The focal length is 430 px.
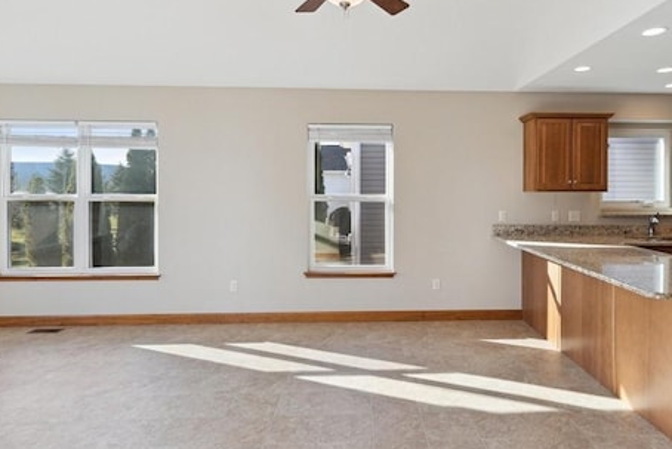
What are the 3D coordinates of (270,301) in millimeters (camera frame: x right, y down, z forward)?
(-658, 776, 4612)

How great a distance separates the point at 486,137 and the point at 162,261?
141 inches

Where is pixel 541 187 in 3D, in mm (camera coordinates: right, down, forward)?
(2042, -371, 4146)

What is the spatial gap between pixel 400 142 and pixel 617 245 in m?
2.23

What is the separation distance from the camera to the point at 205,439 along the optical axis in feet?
8.36

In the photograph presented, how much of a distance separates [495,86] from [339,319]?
2875mm

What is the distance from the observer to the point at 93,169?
4680 mm

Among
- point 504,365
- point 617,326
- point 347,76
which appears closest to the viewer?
point 617,326

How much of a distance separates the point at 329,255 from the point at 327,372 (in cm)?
160

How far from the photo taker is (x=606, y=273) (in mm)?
2471

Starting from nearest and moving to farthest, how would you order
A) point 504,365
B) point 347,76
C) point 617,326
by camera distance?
point 617,326 < point 504,365 < point 347,76

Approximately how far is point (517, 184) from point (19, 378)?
4.58 metres

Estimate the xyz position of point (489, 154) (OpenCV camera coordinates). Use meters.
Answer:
(1.63, -0.74, 4.43)

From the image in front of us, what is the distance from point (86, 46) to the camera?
12.6 feet

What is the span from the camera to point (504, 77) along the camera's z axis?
4061 millimetres

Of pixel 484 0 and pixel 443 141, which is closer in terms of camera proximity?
pixel 484 0

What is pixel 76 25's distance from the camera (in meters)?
3.56

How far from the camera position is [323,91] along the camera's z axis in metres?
4.43

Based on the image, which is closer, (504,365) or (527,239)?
(504,365)

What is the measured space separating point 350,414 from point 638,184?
4.05 metres

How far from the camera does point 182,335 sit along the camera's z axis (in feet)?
14.0

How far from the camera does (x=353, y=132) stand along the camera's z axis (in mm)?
4521

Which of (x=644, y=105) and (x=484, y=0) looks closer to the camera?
(x=484, y=0)
